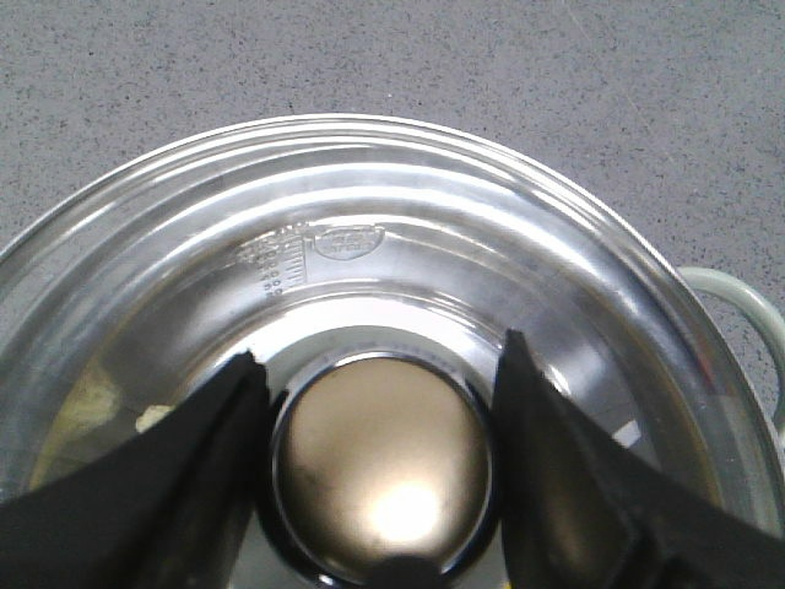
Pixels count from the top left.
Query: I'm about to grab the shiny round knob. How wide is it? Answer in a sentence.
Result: I'd estimate 3.7 cm.
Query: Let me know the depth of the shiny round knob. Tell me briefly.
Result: 10.3 cm, roughly.
